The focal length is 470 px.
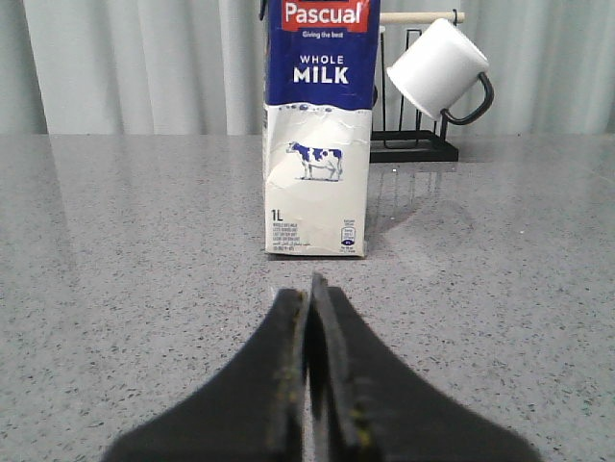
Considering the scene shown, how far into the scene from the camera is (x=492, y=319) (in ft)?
0.925

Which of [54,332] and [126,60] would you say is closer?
[54,332]

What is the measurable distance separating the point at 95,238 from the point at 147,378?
19.5 centimetres

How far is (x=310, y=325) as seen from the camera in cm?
11.4

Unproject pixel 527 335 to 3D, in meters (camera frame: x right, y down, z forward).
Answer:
(0.123, 0.071, 0.267)

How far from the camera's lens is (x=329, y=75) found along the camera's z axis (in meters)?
0.306

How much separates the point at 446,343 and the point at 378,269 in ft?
0.291

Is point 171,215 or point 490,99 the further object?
point 490,99

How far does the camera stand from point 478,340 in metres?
0.264

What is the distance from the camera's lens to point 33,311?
11.58 inches

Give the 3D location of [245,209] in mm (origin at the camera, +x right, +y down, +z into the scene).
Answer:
(-61, 0, 457)

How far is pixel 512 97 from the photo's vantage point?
0.759 m

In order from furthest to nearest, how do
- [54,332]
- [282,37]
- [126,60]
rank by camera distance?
[126,60]
[282,37]
[54,332]

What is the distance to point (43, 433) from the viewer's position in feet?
0.675

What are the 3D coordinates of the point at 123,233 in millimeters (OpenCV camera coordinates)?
(-158, 20, 405)

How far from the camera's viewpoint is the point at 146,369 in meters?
0.243

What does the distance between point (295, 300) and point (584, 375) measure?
7.82 inches

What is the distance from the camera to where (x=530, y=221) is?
1.379ft

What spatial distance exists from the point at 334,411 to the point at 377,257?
29.0 cm

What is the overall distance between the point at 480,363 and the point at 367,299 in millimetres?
80

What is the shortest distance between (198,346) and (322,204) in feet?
0.422

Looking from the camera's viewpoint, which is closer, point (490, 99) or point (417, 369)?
point (417, 369)

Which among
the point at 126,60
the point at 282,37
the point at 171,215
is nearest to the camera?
the point at 282,37
